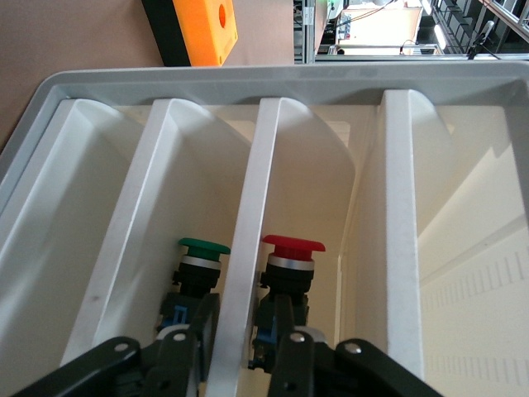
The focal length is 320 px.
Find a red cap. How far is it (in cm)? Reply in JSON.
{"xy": [289, 247], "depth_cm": 18.9}
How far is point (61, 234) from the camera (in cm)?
20.0
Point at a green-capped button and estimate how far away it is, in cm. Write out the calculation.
Pixel: (201, 248)
Opposite edges: (180, 244), (223, 253)
Span in the image = √((223 − 180)² + (253 − 244)²) = 44 px
Real span ≈ 3.3 cm
Distance from the camera = focal length × real span ÷ span in the image = 320 × 3.3 ÷ 44 = 24.0 cm
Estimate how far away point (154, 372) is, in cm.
9.1
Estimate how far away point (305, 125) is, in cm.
19.5
